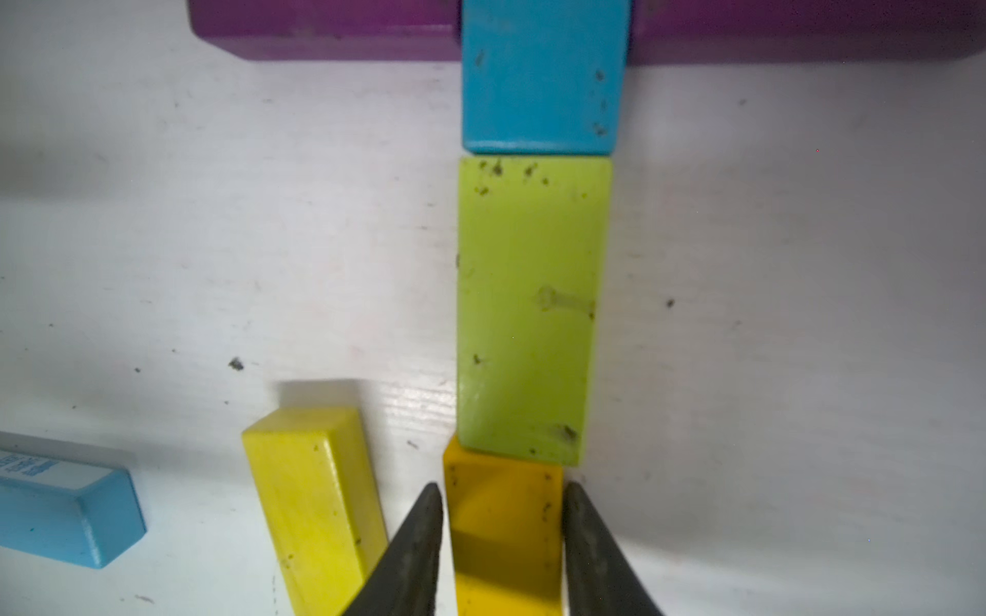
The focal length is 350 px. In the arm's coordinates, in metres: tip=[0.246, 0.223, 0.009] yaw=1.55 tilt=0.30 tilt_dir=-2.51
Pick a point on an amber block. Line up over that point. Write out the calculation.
Amber block: at (505, 544)
Where the gripper would land: (496, 503)
Error right in the picture: about 0.004 m
Error up in the picture: about -0.002 m
Picture right, in the arm's axes = (cos(yaw), sin(yaw)) = (cos(1.55), sin(1.55)) = (0.021, 1.000)
Picture up, in the arm's axes = (-sin(yaw), cos(yaw)) = (-1.000, 0.021)
Move = error right * picture right + error up * picture up = 0.004 * (0.021, 1.000) + (-0.002) * (-1.000, 0.021) = (0.002, 0.004) m
Goal = tip + move = (0.246, 0.223) + (0.002, 0.004) = (0.248, 0.227) m
Length of the move = sqrt(0.002^2 + 0.004^2) = 0.004 m
Lined up before moving (within 0.02 m)? 0.004 < 0.02, so yes
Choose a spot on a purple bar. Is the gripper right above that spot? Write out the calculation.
Purple bar: at (321, 26)
Where the gripper would land: (496, 503)
Error right in the picture: about -0.035 m
Error up in the picture: about 0.106 m
Picture right, in the arm's axes = (cos(yaw), sin(yaw)) = (cos(1.55), sin(1.55)) = (0.021, 1.000)
Picture up, in the arm's axes = (-sin(yaw), cos(yaw)) = (-1.000, 0.021)
Move = error right * picture right + error up * picture up = -0.035 * (0.021, 1.000) + 0.106 * (-1.000, 0.021) = (-0.107, -0.033) m
Goal = tip + move = (0.246, 0.223) + (-0.107, -0.033) = (0.139, 0.190) m
Length of the move = sqrt((-0.107)^2 + (-0.033)^2) = 0.112 m
Lined up (within 0.02 m)? 0.112 >= 0.02, so no
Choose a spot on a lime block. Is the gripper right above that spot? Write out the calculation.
Lime block: at (529, 308)
Where the gripper would land: (496, 503)
Error right in the picture: about 0.008 m
Error up in the picture: about 0.055 m
Picture right, in the arm's axes = (cos(yaw), sin(yaw)) = (cos(1.55), sin(1.55)) = (0.021, 1.000)
Picture up, in the arm's axes = (-sin(yaw), cos(yaw)) = (-1.000, 0.021)
Move = error right * picture right + error up * picture up = 0.008 * (0.021, 1.000) + 0.055 * (-1.000, 0.021) = (-0.055, 0.009) m
Goal = tip + move = (0.246, 0.223) + (-0.055, 0.009) = (0.191, 0.232) m
Length of the move = sqrt((-0.055)^2 + 0.009^2) = 0.056 m
Lined up (within 0.02 m)? 0.056 >= 0.02, so no
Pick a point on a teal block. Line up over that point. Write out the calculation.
Teal block: at (538, 80)
Where the gripper would land: (496, 503)
Error right in the picture: about 0.009 m
Error up in the picture: about 0.094 m
Picture right, in the arm's axes = (cos(yaw), sin(yaw)) = (cos(1.55), sin(1.55)) = (0.021, 1.000)
Picture up, in the arm's axes = (-sin(yaw), cos(yaw)) = (-1.000, 0.021)
Move = error right * picture right + error up * picture up = 0.009 * (0.021, 1.000) + 0.094 * (-1.000, 0.021) = (-0.094, 0.011) m
Goal = tip + move = (0.246, 0.223) + (-0.094, 0.011) = (0.152, 0.234) m
Length of the move = sqrt((-0.094)^2 + 0.011^2) = 0.095 m
Lined up before moving (within 0.02 m)? 0.095 >= 0.02, so no
